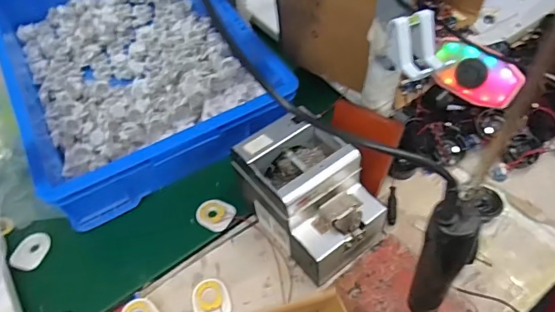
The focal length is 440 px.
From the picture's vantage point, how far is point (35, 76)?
89.3cm

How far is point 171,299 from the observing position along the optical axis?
1.998ft

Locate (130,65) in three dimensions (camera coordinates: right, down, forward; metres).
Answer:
(-0.306, -0.189, 0.916)

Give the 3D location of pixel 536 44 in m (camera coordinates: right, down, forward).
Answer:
(0.499, -0.215, 0.846)

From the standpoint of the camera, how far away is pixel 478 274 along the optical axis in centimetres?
61.7

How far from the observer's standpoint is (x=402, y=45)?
0.534 meters

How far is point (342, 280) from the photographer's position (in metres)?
0.580

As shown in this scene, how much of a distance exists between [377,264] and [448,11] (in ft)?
2.024

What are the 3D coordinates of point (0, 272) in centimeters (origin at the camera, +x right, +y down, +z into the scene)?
(-37.9, 16.0, 60.3)

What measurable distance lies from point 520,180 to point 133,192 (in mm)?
621

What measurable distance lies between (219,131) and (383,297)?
1.101ft

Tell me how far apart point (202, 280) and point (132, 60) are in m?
0.520

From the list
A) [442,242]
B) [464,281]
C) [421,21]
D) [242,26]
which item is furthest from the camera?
[242,26]

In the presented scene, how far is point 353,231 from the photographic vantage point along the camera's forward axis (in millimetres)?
583

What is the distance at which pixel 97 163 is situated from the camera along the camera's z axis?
0.738 m

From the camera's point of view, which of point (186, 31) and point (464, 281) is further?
point (186, 31)

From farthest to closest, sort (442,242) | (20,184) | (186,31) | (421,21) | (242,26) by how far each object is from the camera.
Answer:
(186,31)
(242,26)
(20,184)
(421,21)
(442,242)

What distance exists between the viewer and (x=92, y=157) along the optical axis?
74.3cm

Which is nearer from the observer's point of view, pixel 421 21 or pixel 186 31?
pixel 421 21

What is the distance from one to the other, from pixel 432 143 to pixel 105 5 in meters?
0.786

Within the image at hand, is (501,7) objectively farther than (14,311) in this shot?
Yes

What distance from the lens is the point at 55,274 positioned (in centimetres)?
67.6

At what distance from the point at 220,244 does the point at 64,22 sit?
0.677 m
